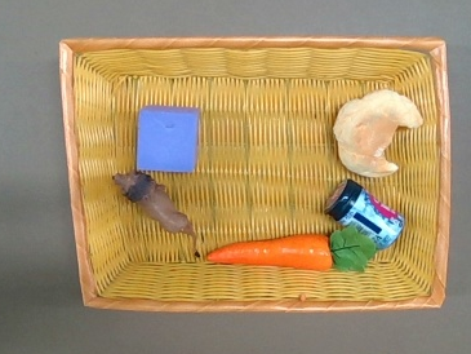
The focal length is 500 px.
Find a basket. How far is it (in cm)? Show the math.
Position in the image: (270, 96)
Edges: (69, 174), (449, 174)
Apparent size = 449 - 69 = 380 px
Physical size: about 39.2 cm
Depth = focal length * physical size / apparent size = 500 * 39.2 / 380 = 51.6 cm
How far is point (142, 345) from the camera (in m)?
0.601
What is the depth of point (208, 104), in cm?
56.1
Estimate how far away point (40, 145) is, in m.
0.574
